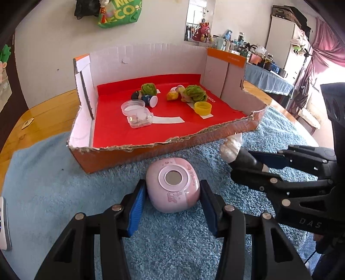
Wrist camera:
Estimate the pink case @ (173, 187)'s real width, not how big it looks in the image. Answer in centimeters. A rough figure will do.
Maybe 4 cm.
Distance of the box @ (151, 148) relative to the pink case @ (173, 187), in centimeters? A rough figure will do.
roughly 4 cm
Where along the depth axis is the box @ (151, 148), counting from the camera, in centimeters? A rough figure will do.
Estimated at 11 cm.
